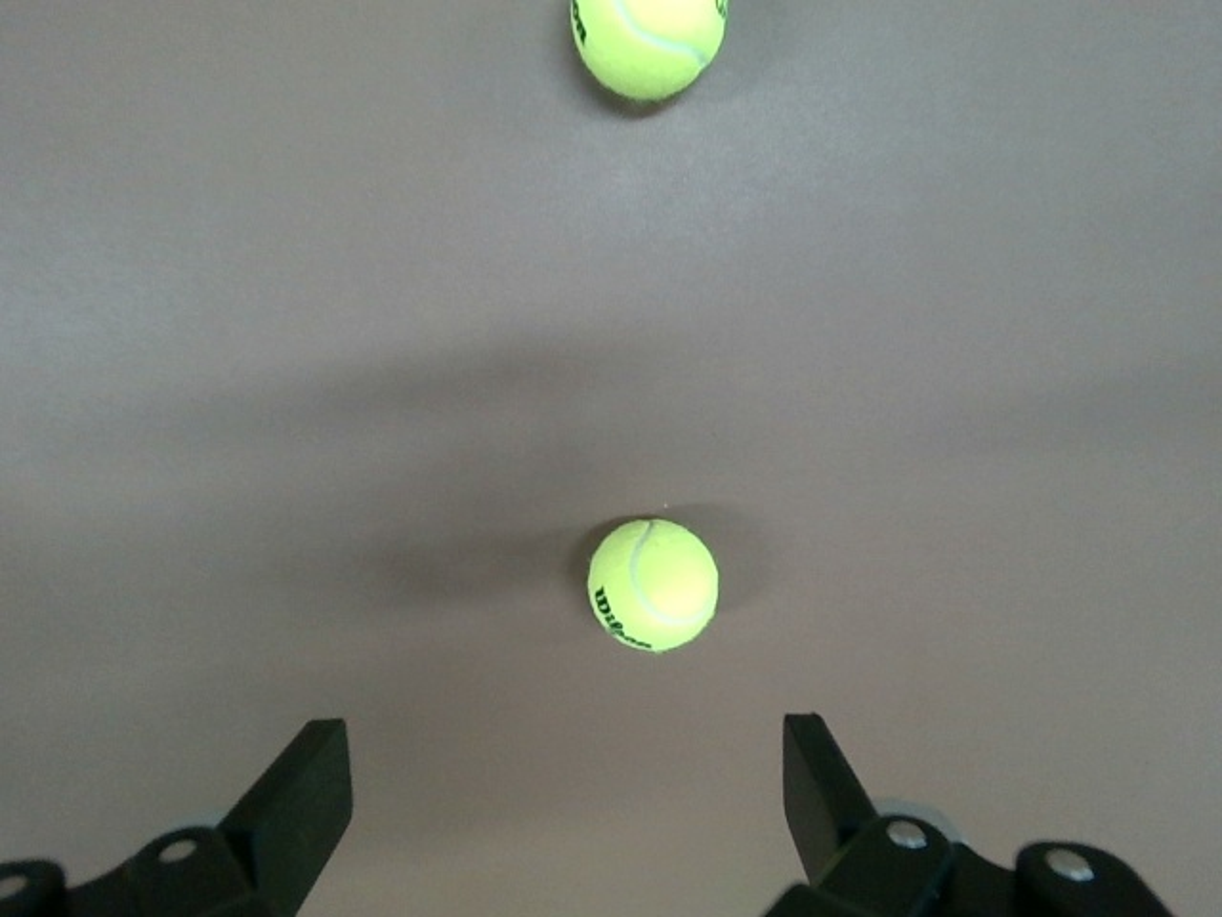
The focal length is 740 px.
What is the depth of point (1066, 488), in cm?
41.0
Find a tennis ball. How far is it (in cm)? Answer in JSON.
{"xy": [652, 583], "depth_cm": 36.2}
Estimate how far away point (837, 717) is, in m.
0.450
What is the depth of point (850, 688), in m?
0.445
